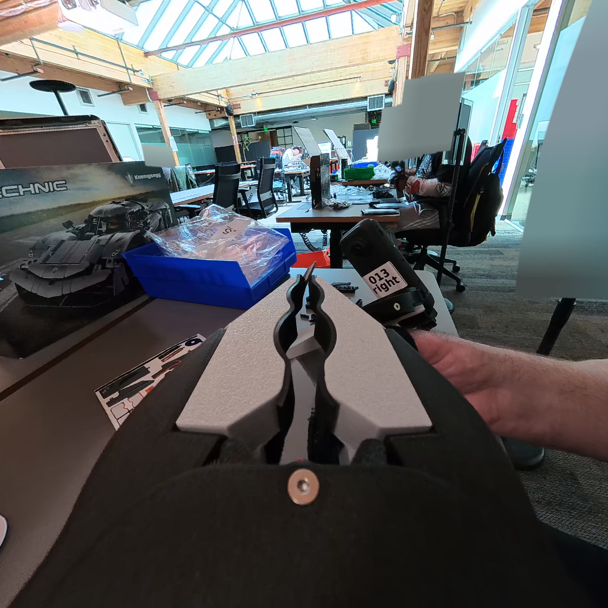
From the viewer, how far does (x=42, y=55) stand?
4.573 meters

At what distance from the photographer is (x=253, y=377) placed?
0.076m

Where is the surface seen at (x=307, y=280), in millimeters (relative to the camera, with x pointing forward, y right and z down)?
(140, 2, -12)

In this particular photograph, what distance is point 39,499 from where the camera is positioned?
0.749ft

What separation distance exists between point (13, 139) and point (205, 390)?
913mm

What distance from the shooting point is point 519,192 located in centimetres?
338.4

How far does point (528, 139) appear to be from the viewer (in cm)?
309.7

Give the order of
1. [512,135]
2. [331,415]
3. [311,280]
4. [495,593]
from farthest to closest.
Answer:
[512,135], [311,280], [331,415], [495,593]

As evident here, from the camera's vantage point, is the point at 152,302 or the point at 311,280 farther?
the point at 152,302

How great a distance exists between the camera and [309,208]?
185.7cm

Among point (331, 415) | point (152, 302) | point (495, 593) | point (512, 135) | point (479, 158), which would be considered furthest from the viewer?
point (512, 135)

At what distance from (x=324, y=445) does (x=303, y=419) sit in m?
0.063

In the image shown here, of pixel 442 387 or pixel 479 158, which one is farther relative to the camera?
pixel 479 158

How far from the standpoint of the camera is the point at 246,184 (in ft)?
11.745

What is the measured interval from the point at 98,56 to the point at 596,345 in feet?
26.568

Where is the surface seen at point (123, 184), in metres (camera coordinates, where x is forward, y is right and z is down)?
(0.521, -0.358, -0.237)

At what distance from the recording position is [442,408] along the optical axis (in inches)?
2.64

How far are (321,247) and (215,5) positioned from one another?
5819 mm

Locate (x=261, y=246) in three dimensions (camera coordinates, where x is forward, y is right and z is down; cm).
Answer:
(55.6, -9.1, -12.3)

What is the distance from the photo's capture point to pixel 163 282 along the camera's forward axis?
529mm

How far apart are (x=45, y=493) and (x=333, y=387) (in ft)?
1.057

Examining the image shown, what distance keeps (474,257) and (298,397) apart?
112.42 inches

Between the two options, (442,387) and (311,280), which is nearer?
(442,387)
